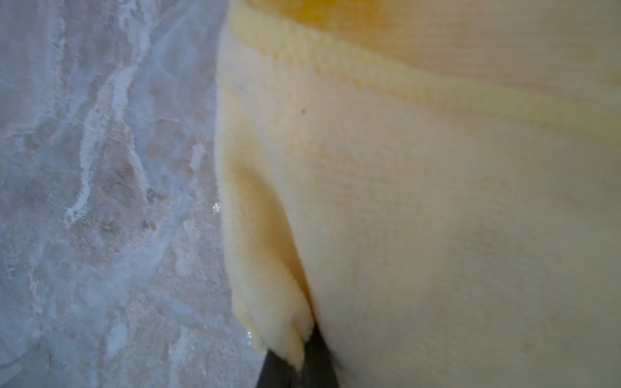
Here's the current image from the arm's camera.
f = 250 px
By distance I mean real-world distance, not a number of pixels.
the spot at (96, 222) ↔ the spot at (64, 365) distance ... 5.3 in
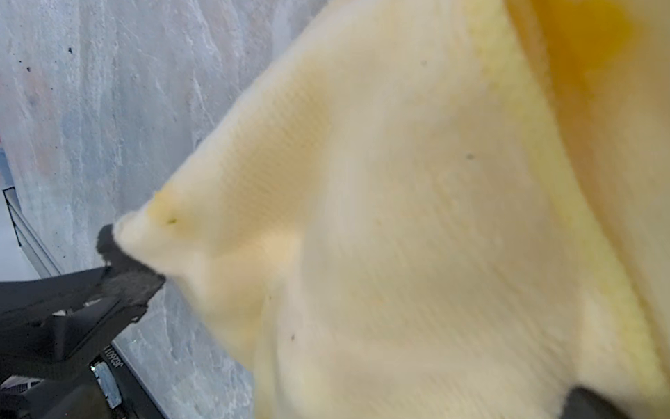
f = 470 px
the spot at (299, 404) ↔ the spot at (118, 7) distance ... 6.6 in
